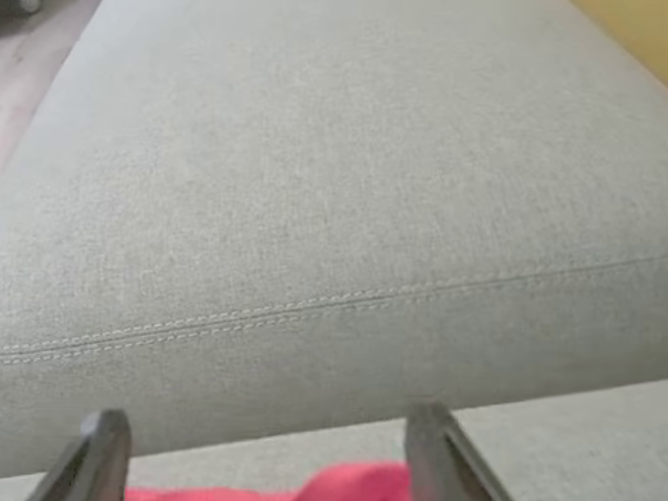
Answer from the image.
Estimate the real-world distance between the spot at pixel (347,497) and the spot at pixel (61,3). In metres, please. approx 2.593 metres
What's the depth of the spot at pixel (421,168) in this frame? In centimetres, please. Looks like 45.6 centimetres.
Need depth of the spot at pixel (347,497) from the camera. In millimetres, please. Somewhere near 183 millimetres.
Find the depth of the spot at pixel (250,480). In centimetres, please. Roughly 25.6 centimetres.
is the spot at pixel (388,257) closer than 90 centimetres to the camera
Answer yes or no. Yes
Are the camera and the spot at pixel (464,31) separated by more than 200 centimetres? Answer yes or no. No
